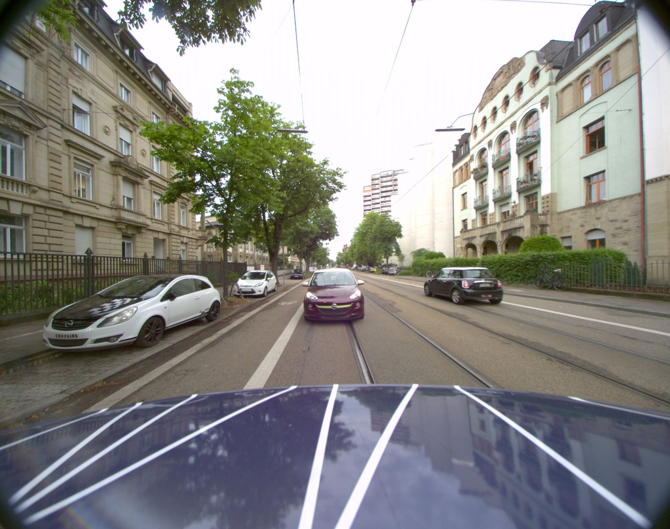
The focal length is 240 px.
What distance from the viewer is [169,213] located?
2114cm

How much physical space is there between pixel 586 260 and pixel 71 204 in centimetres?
2864

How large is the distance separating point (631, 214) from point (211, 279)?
87.5 ft

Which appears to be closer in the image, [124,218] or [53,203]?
[53,203]

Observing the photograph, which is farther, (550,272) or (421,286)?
(421,286)

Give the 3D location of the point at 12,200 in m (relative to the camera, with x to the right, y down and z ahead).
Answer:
(-14.44, -2.98, 10.49)

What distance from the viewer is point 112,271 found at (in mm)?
15601

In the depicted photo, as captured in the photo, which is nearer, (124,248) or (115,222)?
(115,222)

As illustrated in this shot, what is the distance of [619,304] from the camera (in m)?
8.38

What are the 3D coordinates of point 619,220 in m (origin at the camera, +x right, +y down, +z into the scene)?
(17.08, -2.82, 14.19)

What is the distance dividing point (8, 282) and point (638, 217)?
88.7 feet

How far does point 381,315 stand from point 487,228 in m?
21.1

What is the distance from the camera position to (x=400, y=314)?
25.4 feet

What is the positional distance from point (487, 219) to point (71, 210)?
34178mm

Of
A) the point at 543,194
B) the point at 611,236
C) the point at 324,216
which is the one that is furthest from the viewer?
the point at 324,216

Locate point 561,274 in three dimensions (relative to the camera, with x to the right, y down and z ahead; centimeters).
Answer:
(1224, 39, 1282)

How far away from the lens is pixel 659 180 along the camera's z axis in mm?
12268

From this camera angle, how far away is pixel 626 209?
13.8 metres

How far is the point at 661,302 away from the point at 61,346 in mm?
16319

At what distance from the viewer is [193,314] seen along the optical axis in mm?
6339

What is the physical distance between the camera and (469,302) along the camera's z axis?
803cm

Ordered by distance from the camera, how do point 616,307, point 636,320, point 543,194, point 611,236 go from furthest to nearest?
1. point 543,194
2. point 611,236
3. point 616,307
4. point 636,320

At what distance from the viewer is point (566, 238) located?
1761 centimetres
